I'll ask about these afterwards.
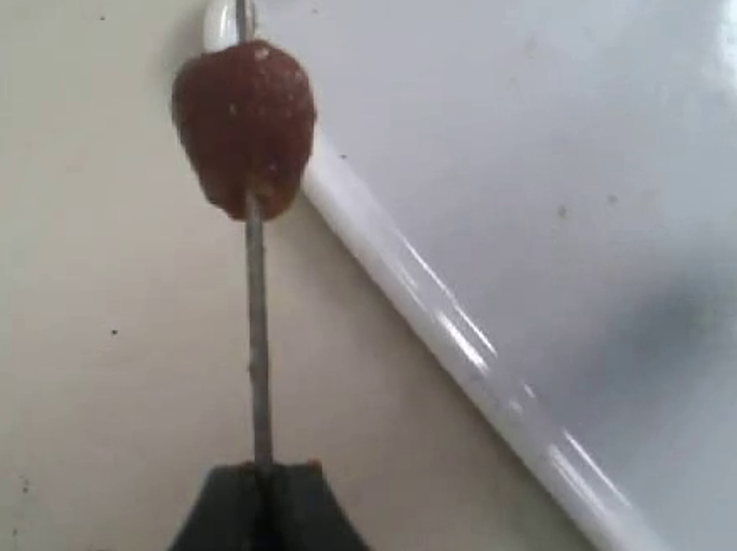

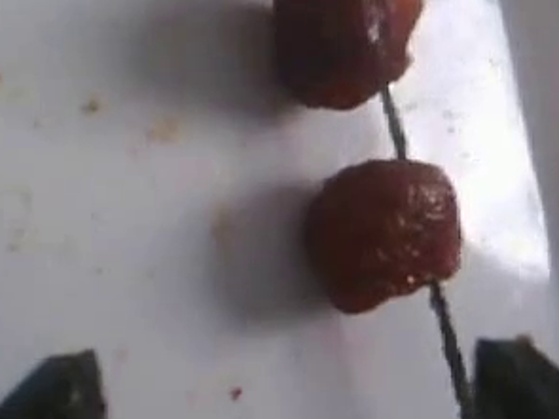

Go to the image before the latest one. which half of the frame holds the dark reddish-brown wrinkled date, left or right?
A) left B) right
A) left
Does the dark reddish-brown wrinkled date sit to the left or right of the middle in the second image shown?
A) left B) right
B) right
